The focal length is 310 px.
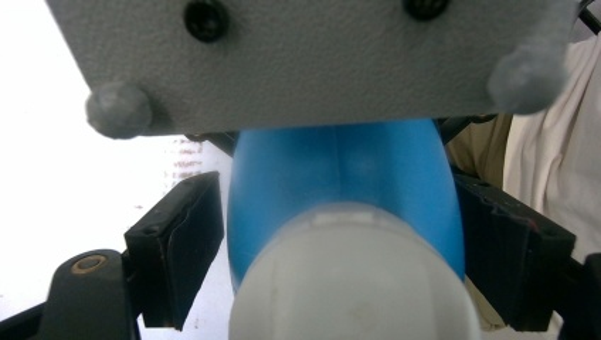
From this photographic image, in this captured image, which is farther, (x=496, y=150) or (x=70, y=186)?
(x=496, y=150)

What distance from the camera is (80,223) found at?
321 mm

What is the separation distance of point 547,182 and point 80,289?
1.321 feet

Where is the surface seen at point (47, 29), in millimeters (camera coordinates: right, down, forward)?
(-262, -146, 316)

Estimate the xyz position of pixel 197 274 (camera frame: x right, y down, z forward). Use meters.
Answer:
(-0.032, 0.032, 0.096)

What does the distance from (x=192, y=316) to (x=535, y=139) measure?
415 millimetres

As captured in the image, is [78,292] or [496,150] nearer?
[78,292]

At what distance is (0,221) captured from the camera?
1.067 ft

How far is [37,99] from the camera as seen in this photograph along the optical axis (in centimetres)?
31.9

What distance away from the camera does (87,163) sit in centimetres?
31.8

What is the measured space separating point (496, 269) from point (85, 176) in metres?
0.364

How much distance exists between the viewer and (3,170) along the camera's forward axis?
0.323m

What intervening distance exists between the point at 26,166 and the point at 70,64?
11.7cm

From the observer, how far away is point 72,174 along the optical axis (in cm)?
32.0

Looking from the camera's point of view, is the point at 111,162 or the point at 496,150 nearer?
the point at 111,162

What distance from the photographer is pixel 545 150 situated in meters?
0.325

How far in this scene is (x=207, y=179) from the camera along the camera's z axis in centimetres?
11.1

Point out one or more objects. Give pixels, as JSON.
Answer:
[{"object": "white cap", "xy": [347, 282]}]
